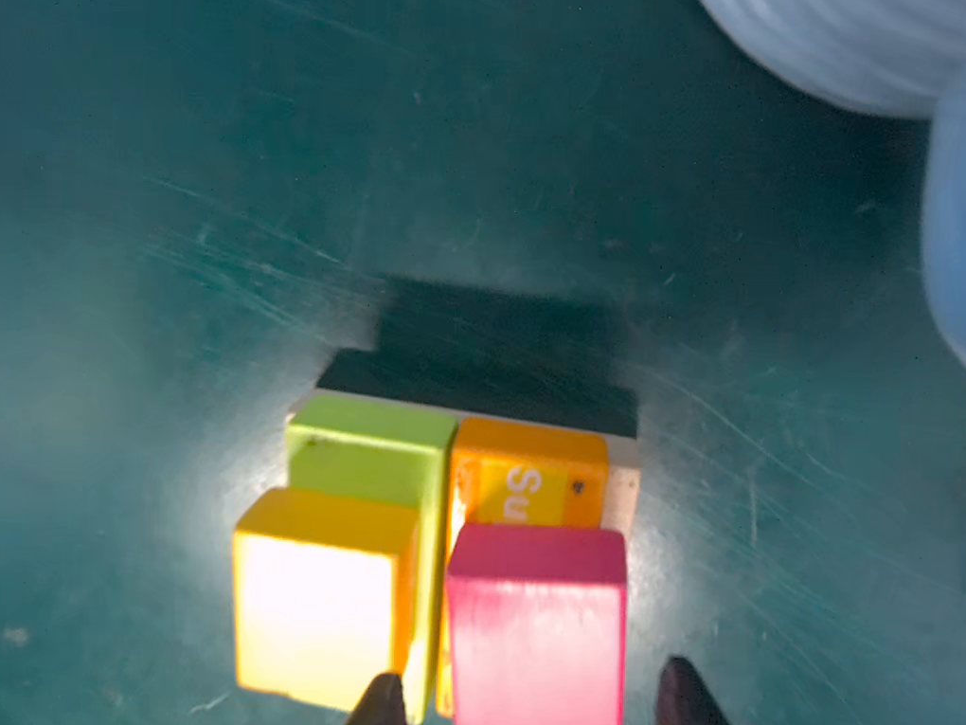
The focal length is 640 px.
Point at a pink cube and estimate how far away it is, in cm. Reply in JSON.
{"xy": [535, 584], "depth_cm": 10.2}
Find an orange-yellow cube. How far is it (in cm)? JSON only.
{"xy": [327, 552], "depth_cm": 10.7}
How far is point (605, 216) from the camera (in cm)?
12.9
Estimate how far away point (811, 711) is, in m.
0.15
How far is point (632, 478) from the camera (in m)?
0.13
